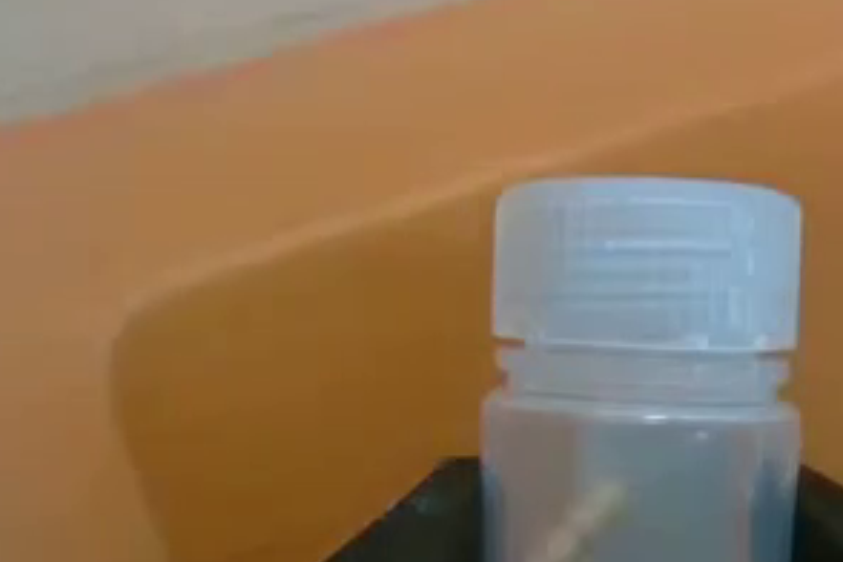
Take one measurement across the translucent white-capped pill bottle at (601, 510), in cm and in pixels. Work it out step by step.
Physical size ≈ 3.1 cm
Edge pixels: (486, 507), (792, 515)
Apparent size = √((792 − 486)² + (515 − 507)²) = 306 px
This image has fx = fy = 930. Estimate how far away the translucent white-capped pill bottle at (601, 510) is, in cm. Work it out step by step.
Distance = focal length × physical size ÷ apparent size = 930 × 3.1 ÷ 306 = 9.4 cm
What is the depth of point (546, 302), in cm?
9.5
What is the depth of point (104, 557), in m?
0.137
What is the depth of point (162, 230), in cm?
13.7
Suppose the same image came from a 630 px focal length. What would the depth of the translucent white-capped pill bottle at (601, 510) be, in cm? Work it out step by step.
Distance = focal length × physical size ÷ apparent size = 630 × 3.1 ÷ 306 = 6.4 cm
